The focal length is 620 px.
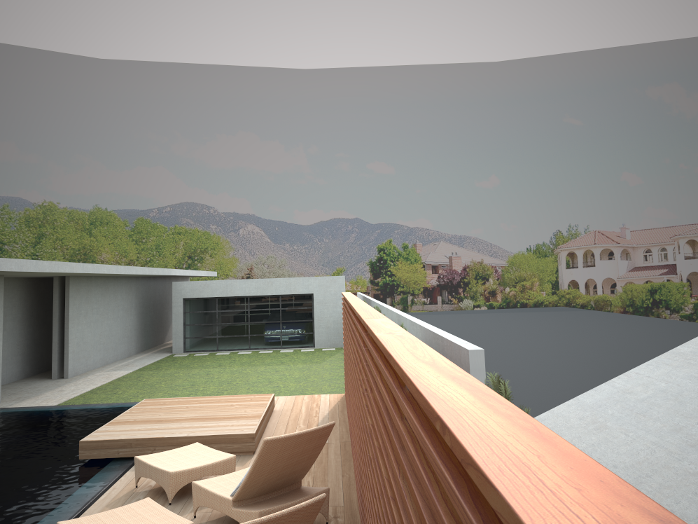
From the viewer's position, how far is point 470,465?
2.78 feet

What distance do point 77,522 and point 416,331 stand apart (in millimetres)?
7815

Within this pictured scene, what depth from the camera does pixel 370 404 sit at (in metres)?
3.35

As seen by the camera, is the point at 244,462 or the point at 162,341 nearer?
the point at 244,462

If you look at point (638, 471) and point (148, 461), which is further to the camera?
point (638, 471)

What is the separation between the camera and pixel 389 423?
2165mm

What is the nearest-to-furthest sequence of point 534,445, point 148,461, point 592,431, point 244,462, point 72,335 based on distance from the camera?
point 534,445, point 148,461, point 244,462, point 592,431, point 72,335

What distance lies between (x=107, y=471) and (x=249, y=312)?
17792 mm

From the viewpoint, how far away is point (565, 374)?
1931 centimetres

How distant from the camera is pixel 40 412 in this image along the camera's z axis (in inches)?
407

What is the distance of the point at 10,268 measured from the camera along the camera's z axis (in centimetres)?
1215

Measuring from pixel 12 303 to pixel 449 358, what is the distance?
1466 centimetres

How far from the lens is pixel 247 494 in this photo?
5.04 m

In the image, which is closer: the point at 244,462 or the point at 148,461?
the point at 148,461

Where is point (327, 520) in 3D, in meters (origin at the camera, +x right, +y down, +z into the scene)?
(-0.17, 2.09, 5.22)

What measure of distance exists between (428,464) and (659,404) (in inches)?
369

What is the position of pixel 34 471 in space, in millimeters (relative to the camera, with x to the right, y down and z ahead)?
(-3455, 2295, 7032)

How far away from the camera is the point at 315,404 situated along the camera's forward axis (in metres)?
10.1

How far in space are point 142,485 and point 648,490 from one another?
5.66 m

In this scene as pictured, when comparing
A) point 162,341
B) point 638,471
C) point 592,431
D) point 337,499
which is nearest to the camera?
point 337,499

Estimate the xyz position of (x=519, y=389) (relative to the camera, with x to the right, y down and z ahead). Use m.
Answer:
(4.61, 3.44, 17.09)

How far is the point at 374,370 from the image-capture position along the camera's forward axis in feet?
9.22

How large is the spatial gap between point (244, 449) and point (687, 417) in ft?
19.6
